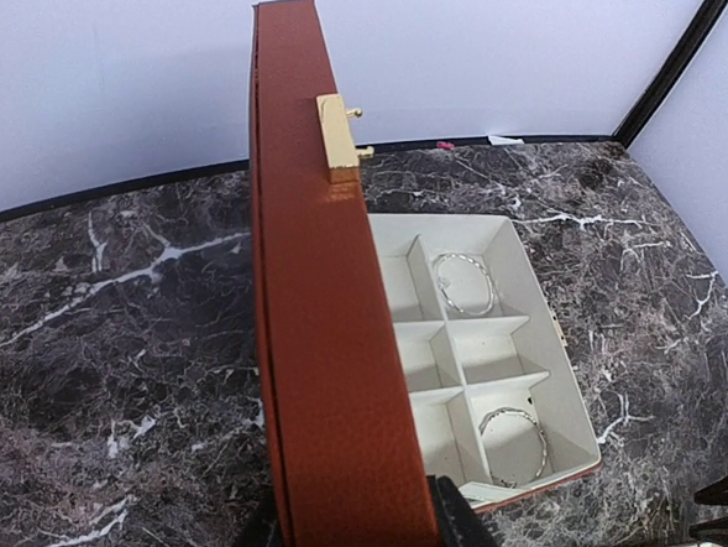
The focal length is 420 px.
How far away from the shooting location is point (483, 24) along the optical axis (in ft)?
1.316

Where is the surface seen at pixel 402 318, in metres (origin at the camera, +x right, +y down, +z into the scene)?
(0.031, 0.037, 0.345)

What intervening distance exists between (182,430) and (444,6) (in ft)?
1.460

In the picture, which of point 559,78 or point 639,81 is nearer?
point 559,78

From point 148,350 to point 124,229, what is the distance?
124mm

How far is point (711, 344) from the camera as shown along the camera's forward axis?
1.429 ft

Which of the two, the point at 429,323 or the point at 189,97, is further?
the point at 189,97

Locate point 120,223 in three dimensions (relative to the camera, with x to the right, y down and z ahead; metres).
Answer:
(-0.223, -0.046, 0.344)

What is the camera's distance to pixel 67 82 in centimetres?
27.3

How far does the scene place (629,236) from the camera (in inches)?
19.95

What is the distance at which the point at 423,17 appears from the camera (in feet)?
1.215

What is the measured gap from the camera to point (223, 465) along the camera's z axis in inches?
10.22

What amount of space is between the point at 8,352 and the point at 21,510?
0.417 feet

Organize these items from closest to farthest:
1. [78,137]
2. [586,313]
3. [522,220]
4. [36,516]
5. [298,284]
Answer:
[298,284] → [36,516] → [78,137] → [586,313] → [522,220]

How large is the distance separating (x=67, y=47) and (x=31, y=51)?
0.032 meters

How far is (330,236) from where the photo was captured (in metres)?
0.100

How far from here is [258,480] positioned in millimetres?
260

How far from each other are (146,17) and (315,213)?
0.972ft

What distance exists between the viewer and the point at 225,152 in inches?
16.50

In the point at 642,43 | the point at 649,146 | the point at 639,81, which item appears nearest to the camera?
the point at 642,43

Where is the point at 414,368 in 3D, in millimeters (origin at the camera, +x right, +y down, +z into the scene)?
(39, 73, 322)

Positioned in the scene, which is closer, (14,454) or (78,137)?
(14,454)

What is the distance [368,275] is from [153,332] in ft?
0.871
